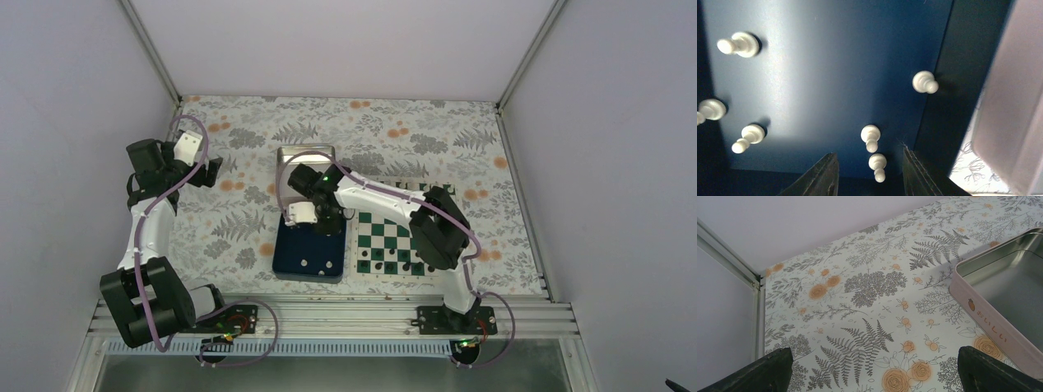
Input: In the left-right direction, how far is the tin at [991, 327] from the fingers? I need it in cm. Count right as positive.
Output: +17
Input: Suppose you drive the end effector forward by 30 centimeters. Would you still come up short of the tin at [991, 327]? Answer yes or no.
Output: No
